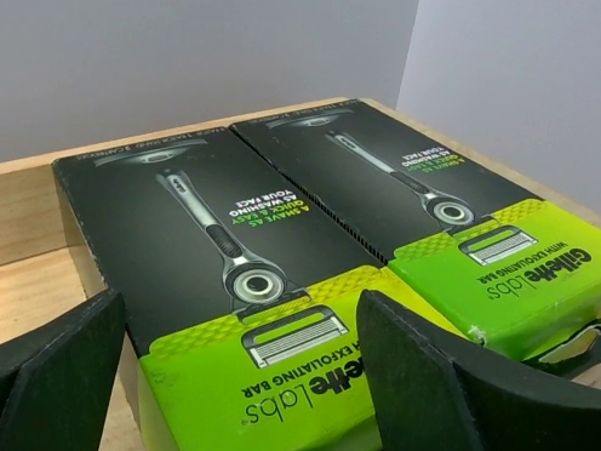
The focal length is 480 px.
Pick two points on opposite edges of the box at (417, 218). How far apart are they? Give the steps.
True size ~ 19.5 cm
Endpoints: (243, 121), (596, 318)
Size in the image = sqrt((596 - 243)**2 + (318 - 121)**2) = 404 px
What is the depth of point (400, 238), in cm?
19.4
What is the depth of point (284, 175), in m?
0.235
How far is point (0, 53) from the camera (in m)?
0.258
